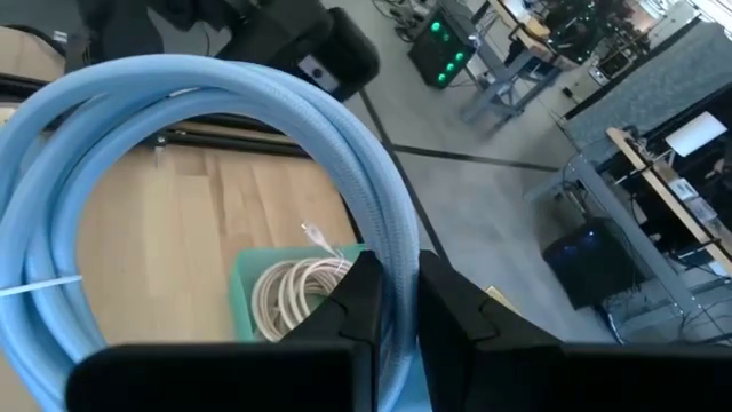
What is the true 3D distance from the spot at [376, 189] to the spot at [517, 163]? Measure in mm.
~3697 millimetres
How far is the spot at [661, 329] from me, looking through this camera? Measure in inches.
~102.4 inches
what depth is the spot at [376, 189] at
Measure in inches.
~3.9 inches
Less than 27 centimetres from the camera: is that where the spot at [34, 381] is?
yes
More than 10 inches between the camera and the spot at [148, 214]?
yes
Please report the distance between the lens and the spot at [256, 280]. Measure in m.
~0.490 metres
